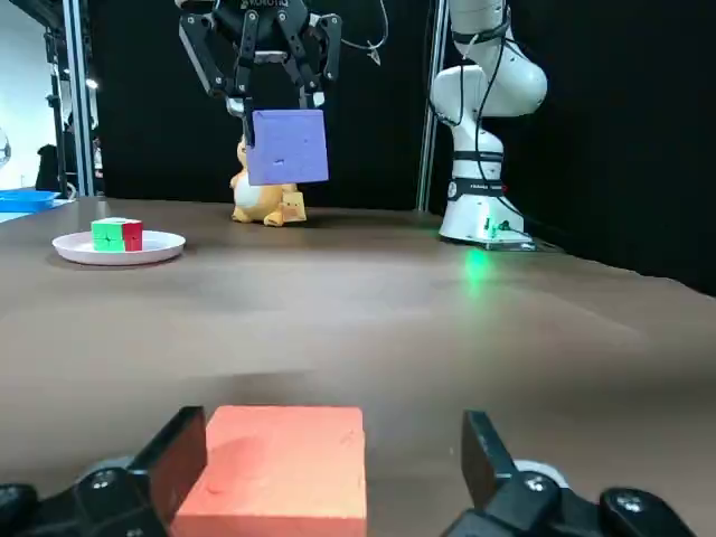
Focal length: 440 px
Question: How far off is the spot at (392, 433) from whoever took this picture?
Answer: 0.271 m

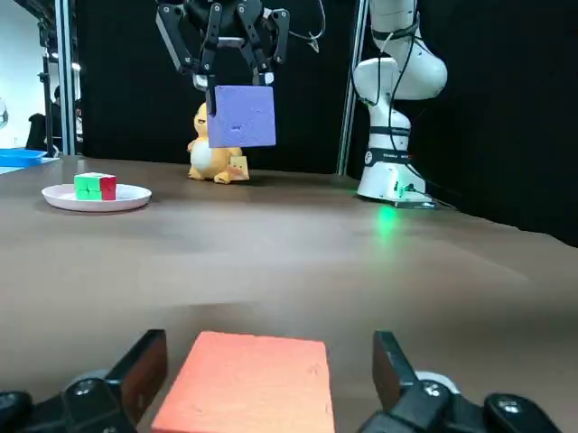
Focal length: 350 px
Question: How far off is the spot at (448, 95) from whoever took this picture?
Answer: 1.031 m

